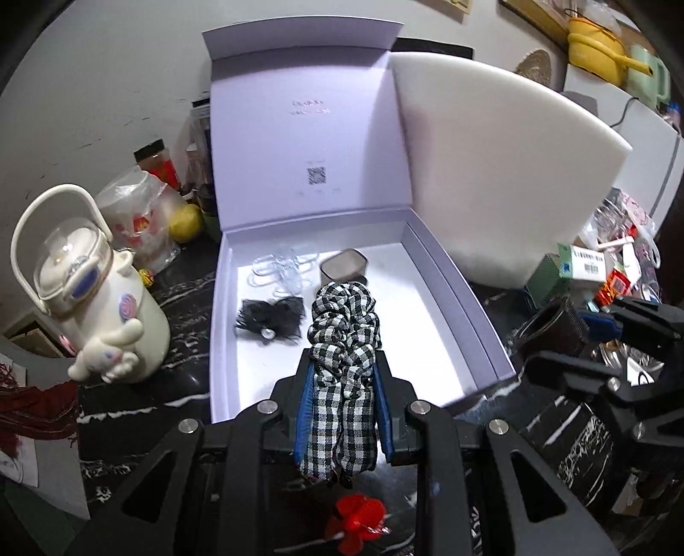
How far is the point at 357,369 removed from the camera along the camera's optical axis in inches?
4.03

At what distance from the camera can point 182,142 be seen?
1.154ft

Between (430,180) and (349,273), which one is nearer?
(349,273)

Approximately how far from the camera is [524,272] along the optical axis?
0.887 ft

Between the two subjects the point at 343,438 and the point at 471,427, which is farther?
the point at 343,438

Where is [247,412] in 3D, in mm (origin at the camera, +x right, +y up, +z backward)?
(-30, -40, -75)

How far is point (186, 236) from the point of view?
320mm

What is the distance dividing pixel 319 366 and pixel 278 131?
250mm

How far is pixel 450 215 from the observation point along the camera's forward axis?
0.888ft

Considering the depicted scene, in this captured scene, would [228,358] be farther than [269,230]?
No

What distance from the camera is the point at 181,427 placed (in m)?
0.063

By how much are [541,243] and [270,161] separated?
31.7 centimetres

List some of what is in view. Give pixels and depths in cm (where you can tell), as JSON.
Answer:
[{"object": "pearl", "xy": [268, 333], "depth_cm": 22.6}, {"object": "black marbled worktop", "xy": [188, 295], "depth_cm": 27.8}, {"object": "smoky translucent square case", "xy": [344, 265], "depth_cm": 24.7}, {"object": "open lilac cardboard gift box", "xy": [466, 317], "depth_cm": 22.4}, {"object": "black-and-white checked fabric scrunchie", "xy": [344, 342], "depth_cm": 11.0}, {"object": "cream cartoon-dog kettle", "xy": [90, 300]}]

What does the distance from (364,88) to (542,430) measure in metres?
0.419

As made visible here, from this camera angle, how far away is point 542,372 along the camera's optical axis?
0.093 metres

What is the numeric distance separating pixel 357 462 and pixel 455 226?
263 mm

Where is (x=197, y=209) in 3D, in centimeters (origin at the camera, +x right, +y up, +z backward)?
(-20.3, 11.3, -32.1)

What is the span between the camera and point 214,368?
166 millimetres
